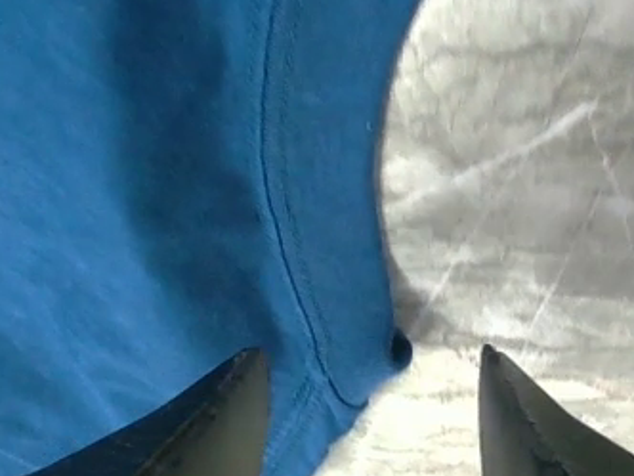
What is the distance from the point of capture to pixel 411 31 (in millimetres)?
132

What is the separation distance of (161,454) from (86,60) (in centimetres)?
9.0

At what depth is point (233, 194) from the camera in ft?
0.539

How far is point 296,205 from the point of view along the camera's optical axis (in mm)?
160

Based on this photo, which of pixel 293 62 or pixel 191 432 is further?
pixel 293 62

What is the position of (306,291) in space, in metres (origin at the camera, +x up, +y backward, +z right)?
(-0.012, -0.174, -0.002)

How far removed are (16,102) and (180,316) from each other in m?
0.062

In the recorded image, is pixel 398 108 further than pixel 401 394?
No

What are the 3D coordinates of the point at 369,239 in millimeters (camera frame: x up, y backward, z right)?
(0, -165, 12)

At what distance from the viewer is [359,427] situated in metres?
0.213

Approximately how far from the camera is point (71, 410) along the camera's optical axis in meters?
0.252

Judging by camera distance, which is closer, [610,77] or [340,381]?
[610,77]

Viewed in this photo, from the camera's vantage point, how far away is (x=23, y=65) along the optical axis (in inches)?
6.43

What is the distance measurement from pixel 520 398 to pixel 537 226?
0.049m

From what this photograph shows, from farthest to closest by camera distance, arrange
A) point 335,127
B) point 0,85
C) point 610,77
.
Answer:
point 0,85, point 335,127, point 610,77

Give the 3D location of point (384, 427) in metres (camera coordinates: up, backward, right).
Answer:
(-0.053, -0.209, 0.019)

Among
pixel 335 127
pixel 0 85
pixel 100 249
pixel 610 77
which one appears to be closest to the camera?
pixel 610 77

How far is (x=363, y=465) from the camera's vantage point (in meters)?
0.225

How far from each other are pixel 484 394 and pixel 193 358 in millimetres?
93

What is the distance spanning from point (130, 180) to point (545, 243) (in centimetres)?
9.1

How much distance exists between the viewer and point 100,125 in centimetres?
16.5

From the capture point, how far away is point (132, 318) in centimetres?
20.4

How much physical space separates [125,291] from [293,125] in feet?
0.247
